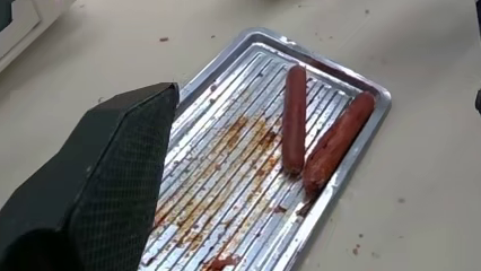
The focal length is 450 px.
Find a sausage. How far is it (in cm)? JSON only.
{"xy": [335, 142], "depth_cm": 31.1}
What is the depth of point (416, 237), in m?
0.282
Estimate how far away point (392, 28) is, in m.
0.437
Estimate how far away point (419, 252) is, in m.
0.276
